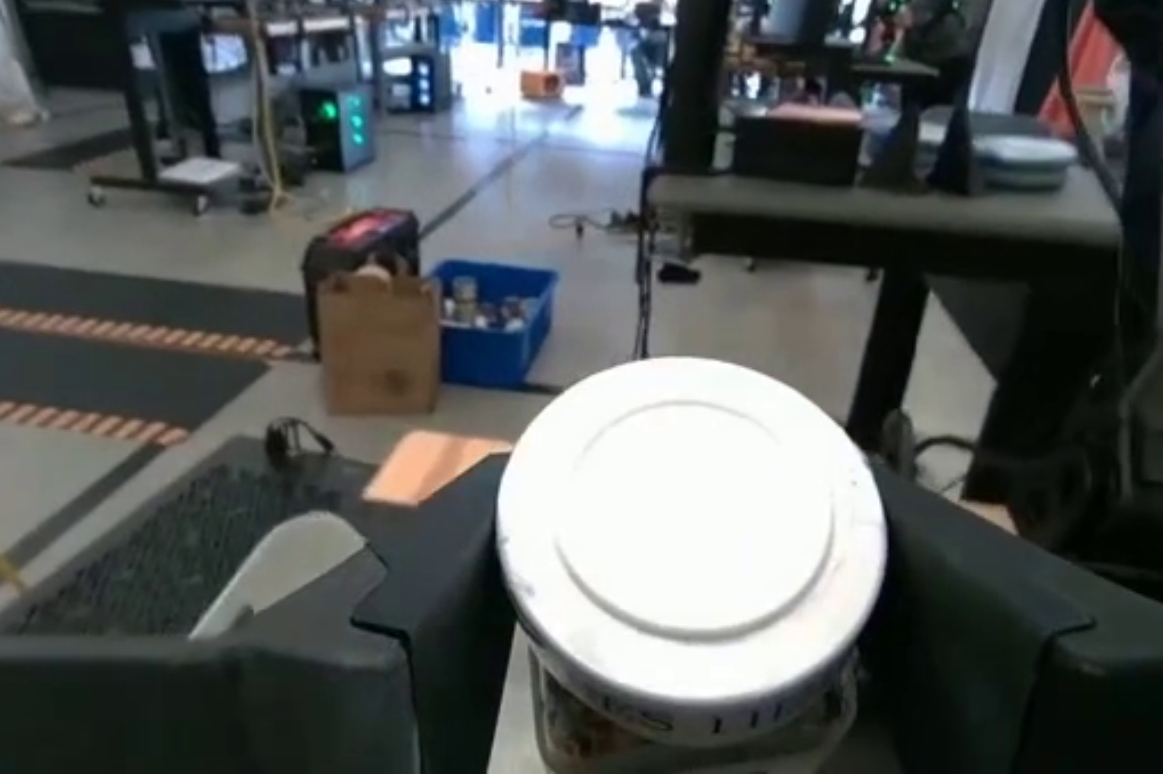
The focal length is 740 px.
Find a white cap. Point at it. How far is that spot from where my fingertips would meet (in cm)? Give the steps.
Where the fingertips would meet: at (675, 499), depth ≈ 11.0 cm
White cap: at (695, 519), depth ≈ 8.2 cm
Forward = object depth − fingertip depth = 8.2 − 11.0 = -2.8 cm
Right of the fingertips ≈ 0.0 cm
Down from the fingertips ≈ -0.2 cm
Distance = √(forward² + right² + down²) = √((-2.8)² + 0.0² + (-0.2)²) = 2.8 cm
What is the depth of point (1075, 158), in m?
0.646
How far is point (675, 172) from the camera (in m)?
0.660
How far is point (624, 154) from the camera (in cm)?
486.1
